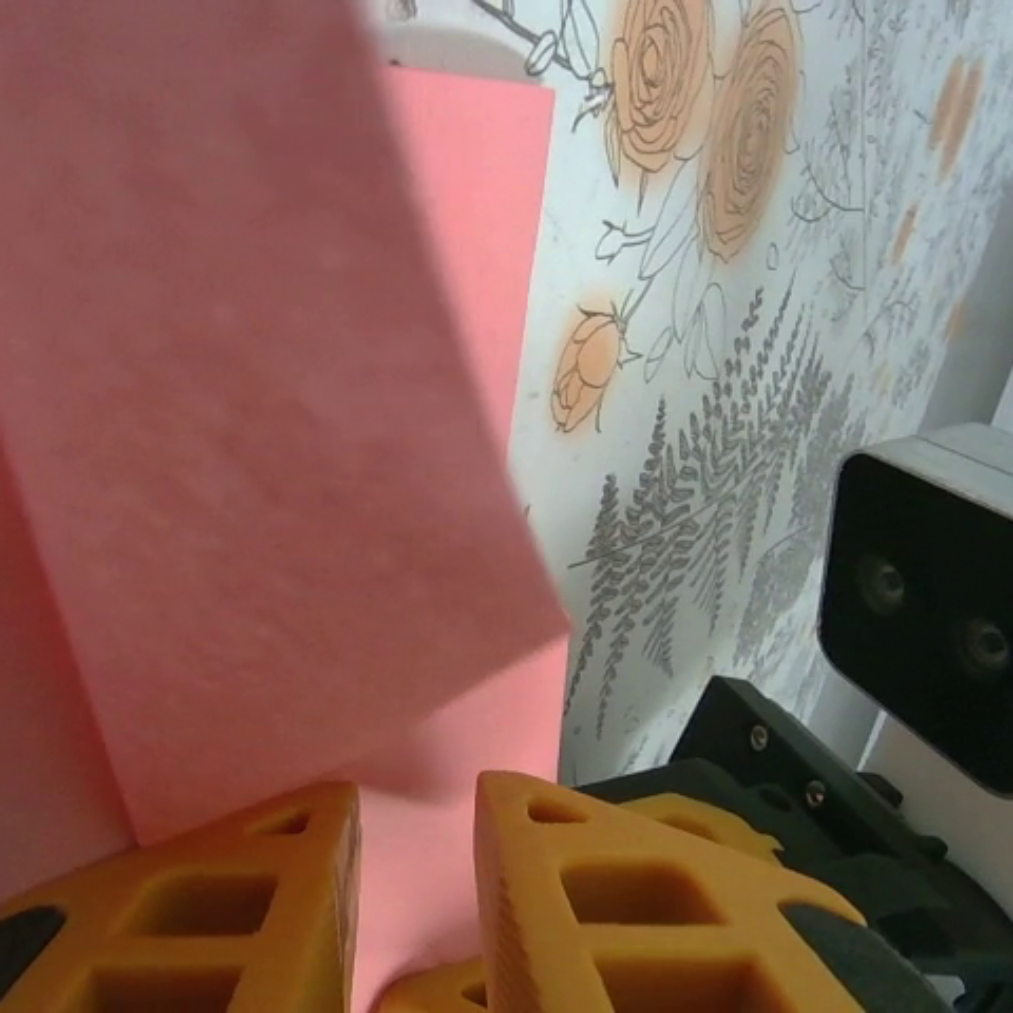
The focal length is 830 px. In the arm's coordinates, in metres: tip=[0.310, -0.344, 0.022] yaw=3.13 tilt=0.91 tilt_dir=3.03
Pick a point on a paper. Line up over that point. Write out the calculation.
Paper: pixel (157, 423)
Spot straight below the gripper: (377, 792)
Error right in the image ≈ -0.019 m
Error up in the image ≈ 0.053 m
Image right, in the arm's axes = (cos(yaw), sin(yaw)) = (cos(3.13), sin(3.13)) = (-1.000, 0.012)
Image up, in the arm's axes = (-sin(yaw), cos(yaw)) = (-0.012, -1.000)
Move = error right × image right + error up × image up = -0.019 × (-1.000, 0.012) + 0.053 × (-0.012, -1.000) = (0.018, -0.053) m
Target = tip + move = (0.310, -0.344) + (0.018, -0.053) = (0.328, -0.397) m
Length of the move = √(0.018² + (-0.053)²) = 0.056 m
Lined up already (within 0.02 m)? 0.056 ≥ 0.02, so no
